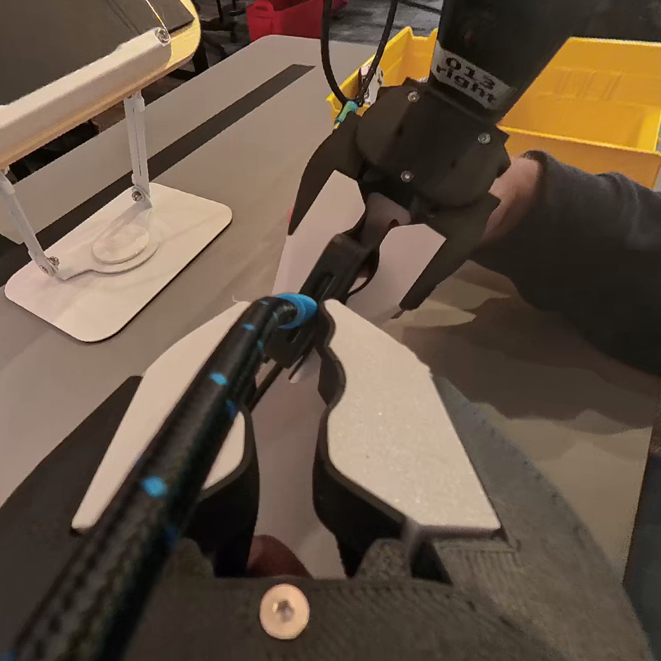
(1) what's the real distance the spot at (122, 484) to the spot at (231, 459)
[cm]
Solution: Looks like 1.9 cm.
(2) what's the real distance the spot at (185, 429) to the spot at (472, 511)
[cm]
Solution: Looks like 5.3 cm.
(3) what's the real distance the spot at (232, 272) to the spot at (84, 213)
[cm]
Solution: Looks like 23.6 cm.
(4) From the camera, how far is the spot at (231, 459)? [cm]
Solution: Around 7.1 cm.
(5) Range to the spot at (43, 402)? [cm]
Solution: I'd say 30.8 cm.
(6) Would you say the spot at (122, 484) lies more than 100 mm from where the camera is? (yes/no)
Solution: No
